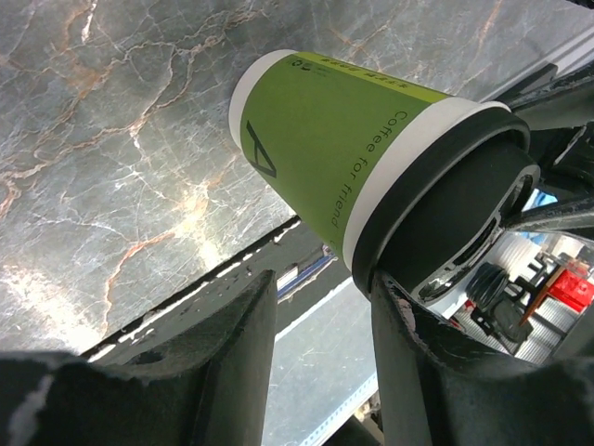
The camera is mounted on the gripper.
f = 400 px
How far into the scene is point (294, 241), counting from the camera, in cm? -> 29.9
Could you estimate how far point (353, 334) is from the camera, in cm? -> 49.2
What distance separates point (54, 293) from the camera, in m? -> 0.195
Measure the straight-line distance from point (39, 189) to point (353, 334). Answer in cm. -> 39.9
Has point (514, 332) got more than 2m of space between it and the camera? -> yes
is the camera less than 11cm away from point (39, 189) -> no
